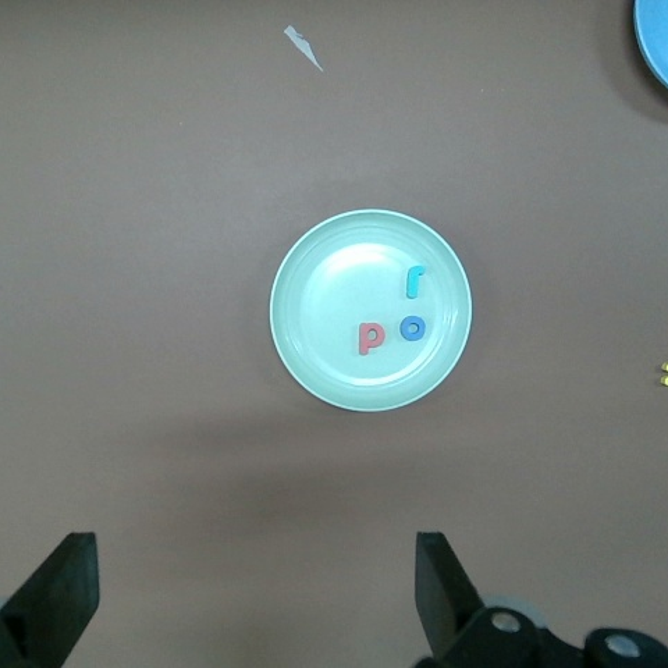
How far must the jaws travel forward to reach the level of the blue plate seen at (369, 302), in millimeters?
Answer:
391
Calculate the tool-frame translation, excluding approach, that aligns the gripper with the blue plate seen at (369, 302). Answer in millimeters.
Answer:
right by 88, up by 66
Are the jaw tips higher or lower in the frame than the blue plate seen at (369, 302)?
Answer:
lower
